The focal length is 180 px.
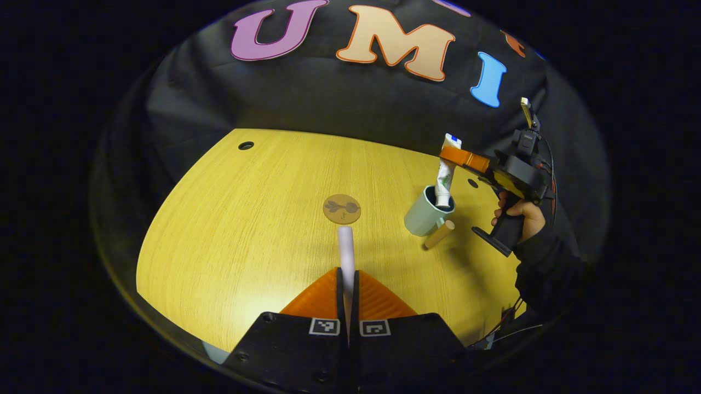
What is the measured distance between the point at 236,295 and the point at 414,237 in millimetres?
368

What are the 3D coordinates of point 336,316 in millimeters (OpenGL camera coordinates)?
(-7, -72, -76)

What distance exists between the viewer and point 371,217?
37.9 centimetres

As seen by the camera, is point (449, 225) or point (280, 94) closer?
point (449, 225)

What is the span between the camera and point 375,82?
417mm

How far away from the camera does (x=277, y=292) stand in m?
0.225

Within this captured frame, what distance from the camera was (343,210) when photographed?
1.241 feet

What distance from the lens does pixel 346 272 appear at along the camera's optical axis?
13.6 cm

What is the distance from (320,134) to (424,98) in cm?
40.3

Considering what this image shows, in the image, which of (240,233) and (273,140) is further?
(273,140)

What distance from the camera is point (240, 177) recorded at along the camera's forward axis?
15.43 inches

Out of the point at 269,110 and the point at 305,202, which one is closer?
the point at 305,202

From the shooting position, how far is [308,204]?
38.0 cm

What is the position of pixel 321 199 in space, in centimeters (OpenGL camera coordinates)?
(-6.6, 0.2, -40.1)

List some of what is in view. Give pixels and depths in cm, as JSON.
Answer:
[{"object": "short wooden cylinder", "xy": [438, 235], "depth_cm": 27.6}]

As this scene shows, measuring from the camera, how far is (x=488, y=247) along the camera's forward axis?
370 millimetres

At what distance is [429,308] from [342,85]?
675 millimetres

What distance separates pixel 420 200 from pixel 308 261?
9.48 inches
